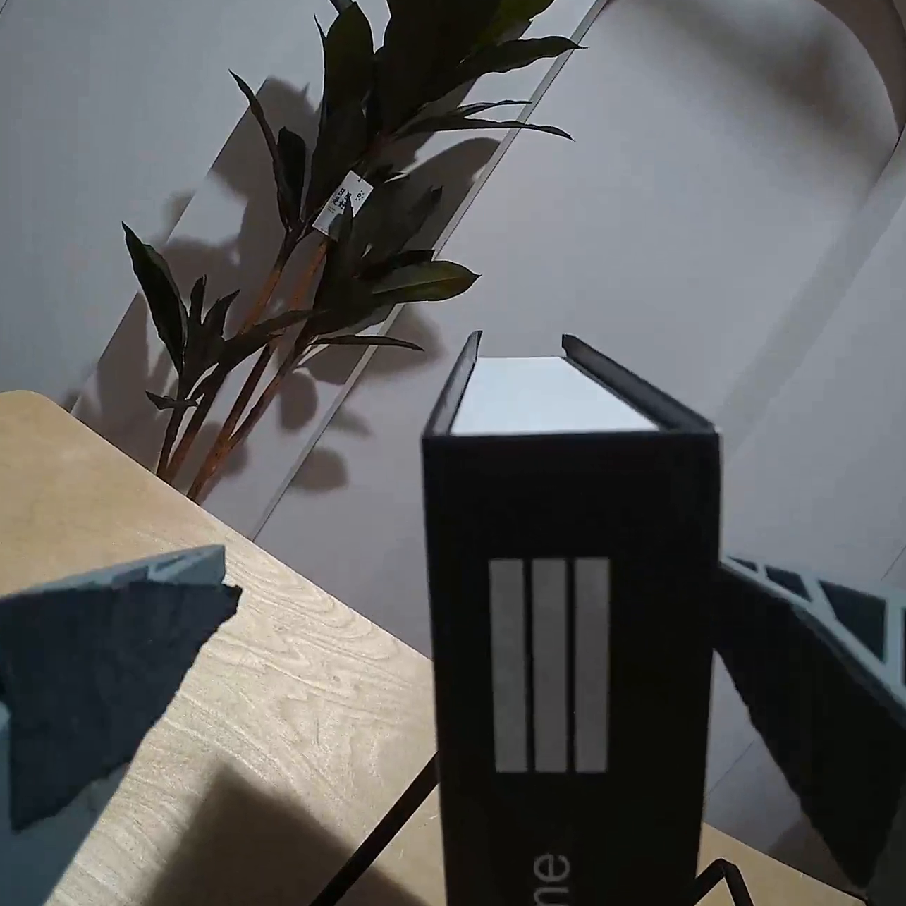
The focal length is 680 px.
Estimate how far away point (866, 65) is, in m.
1.568
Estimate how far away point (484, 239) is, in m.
1.640
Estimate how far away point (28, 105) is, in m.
1.593
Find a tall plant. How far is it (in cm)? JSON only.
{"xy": [456, 25], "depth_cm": 112.4}
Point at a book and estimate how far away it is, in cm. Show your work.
Location: (569, 481)
Endpoints: (436, 700), (708, 700)
Size in the image = 708 - 436 = 272 px
Actual size ~ 3.4 cm
Distance from the camera = focal length * actual size / size in the image = 680 * 3.4 / 272 = 8.5 cm
